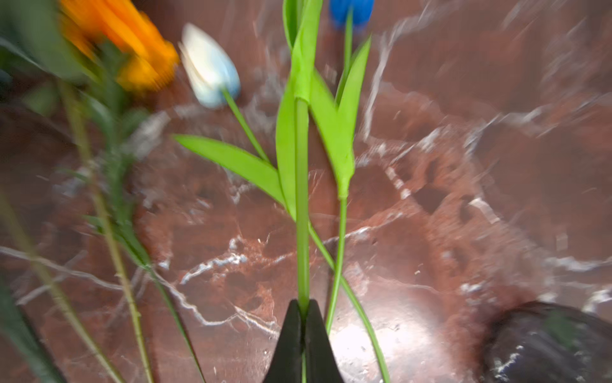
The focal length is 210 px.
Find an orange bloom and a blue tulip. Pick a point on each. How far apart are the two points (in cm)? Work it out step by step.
Orange bloom: pixel (98, 20), depth ≈ 12.8 cm
Blue tulip: pixel (338, 13), depth ≈ 17.0 cm
Gap in the image plane ≈ 15.5 cm
Depth gap = 17.0 − 12.8 = 4.2 cm
Distance = √(gap in the image plane² + depth gap²) = √(15.5² + 4.2²) = 16.1 cm
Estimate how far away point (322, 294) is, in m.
0.177
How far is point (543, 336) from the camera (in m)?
0.161
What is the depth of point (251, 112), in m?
0.178
